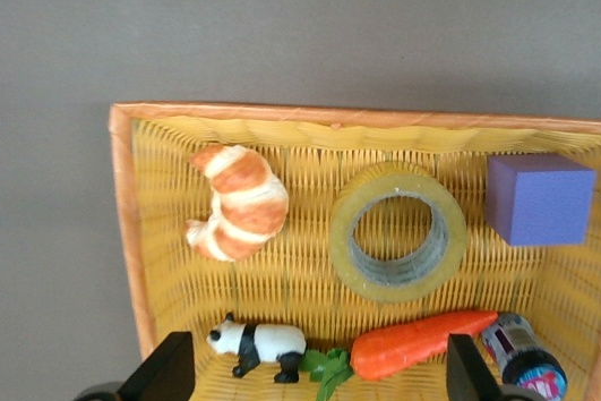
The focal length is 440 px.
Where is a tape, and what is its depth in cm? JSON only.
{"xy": [405, 279], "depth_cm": 37.2}
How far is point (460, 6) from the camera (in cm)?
35.7
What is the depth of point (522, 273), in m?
0.415
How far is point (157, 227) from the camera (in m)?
0.362
